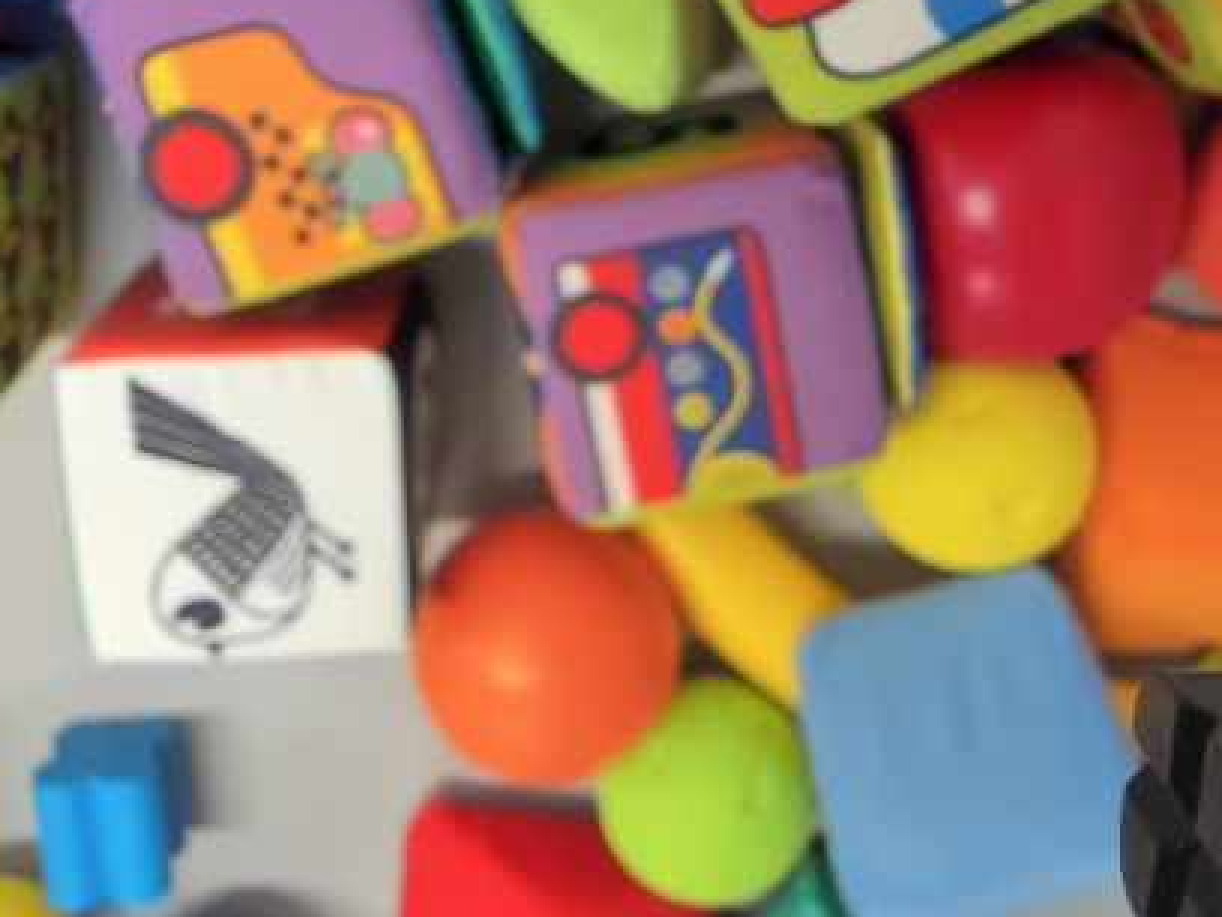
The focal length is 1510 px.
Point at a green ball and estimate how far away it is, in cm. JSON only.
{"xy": [708, 792], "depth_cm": 40.1}
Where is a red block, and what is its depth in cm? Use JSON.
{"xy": [543, 912], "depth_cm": 42.1}
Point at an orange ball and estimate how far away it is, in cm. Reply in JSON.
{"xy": [546, 642], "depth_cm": 37.9}
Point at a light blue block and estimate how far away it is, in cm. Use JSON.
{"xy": [962, 756], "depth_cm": 37.7}
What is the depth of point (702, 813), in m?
0.400
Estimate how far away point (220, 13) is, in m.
0.319
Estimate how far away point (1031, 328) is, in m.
0.357
